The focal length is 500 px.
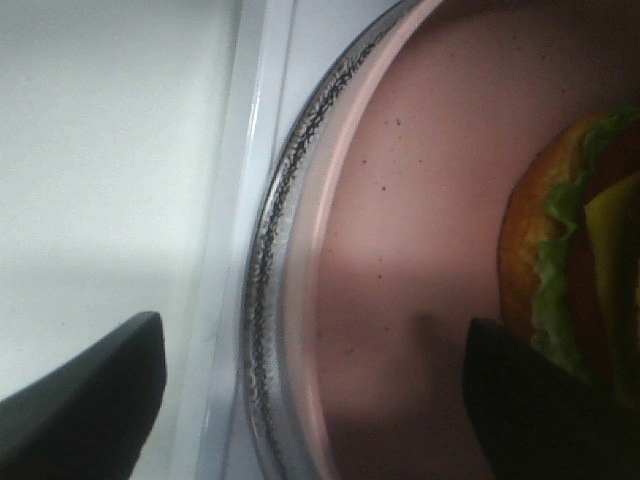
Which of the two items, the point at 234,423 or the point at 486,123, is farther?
the point at 486,123

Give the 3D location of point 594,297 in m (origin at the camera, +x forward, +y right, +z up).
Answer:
(0.142, 0.077, -0.021)

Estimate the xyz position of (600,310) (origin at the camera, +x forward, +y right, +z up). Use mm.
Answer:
(141, 78, -24)

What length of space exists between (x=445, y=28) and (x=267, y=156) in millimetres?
67

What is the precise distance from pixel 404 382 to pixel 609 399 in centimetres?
7.8

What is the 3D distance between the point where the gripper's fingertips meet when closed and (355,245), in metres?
0.038

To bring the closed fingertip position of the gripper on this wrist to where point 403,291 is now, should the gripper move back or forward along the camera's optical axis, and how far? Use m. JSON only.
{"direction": "forward", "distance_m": 0.036}

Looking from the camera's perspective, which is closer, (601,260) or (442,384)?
(601,260)

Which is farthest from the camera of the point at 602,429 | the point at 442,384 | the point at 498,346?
the point at 442,384

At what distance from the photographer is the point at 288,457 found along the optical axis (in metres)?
0.132

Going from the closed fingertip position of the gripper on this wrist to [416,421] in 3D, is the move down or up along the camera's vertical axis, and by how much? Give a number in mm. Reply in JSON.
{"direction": "down", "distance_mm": 31}

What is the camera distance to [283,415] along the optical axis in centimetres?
13.0

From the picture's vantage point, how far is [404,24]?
123 millimetres

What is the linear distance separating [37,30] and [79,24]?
1.2 centimetres

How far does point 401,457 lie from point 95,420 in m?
0.102

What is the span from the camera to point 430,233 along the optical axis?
6.30 inches

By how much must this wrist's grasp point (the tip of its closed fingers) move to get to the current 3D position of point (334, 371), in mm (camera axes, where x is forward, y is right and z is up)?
(26, 4, -12)

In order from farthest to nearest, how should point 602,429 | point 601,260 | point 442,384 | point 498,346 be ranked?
point 442,384, point 601,260, point 498,346, point 602,429

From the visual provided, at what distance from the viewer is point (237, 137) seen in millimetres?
154

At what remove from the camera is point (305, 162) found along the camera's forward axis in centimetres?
13.7

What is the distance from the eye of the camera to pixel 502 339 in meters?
0.106

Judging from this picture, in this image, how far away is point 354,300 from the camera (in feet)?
0.488

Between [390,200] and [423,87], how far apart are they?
0.036m

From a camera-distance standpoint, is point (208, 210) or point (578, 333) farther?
point (208, 210)

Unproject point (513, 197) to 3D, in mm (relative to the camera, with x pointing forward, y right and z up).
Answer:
(170, 65, 9)

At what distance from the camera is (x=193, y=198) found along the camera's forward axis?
0.179 m
